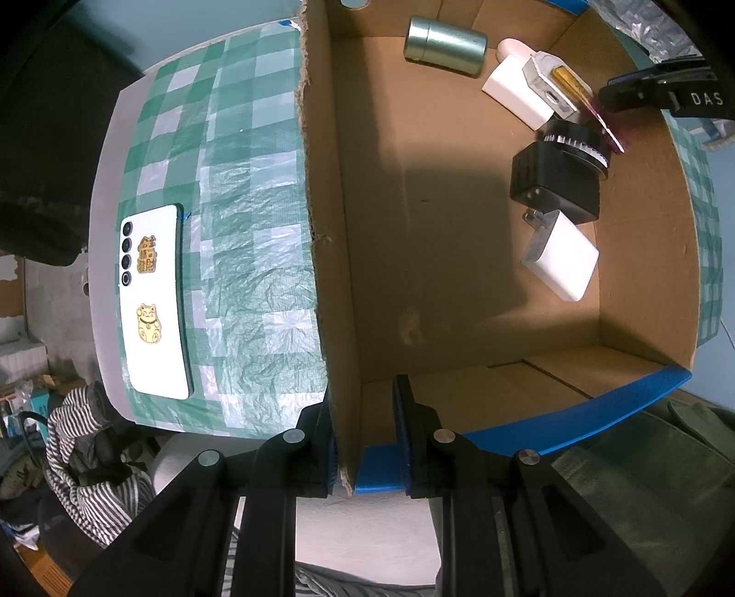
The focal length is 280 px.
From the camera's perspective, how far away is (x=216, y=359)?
0.622 feet

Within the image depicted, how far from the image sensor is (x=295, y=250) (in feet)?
0.60

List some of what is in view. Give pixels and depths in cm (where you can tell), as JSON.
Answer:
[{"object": "white charger", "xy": [563, 261], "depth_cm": 15.6}, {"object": "stick", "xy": [568, 86]}, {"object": "green checked cloth", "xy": [248, 229], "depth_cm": 18.1}, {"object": "white phone", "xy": [154, 301], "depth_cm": 18.0}, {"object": "silver tin", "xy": [442, 44]}, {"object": "open cardboard box", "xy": [413, 258], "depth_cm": 18.2}]

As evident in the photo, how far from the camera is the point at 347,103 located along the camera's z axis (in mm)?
169

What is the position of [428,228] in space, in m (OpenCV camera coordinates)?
(0.042, -0.054, 0.180)

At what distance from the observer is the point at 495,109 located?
16.9 centimetres

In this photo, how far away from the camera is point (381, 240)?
0.18 metres

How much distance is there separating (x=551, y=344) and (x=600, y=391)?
0.08m

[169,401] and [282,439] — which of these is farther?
[169,401]

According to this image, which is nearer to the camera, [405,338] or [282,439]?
[282,439]

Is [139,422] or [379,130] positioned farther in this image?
[139,422]

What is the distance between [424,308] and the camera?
18.5 centimetres

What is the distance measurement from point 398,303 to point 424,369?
0.05 m

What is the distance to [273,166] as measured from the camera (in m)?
0.18

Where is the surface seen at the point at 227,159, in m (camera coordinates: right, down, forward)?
(-0.105, -0.115, 0.175)

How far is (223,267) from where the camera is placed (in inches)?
7.21

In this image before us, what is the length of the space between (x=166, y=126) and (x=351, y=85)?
0.17 m

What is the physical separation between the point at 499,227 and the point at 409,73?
5.74 inches
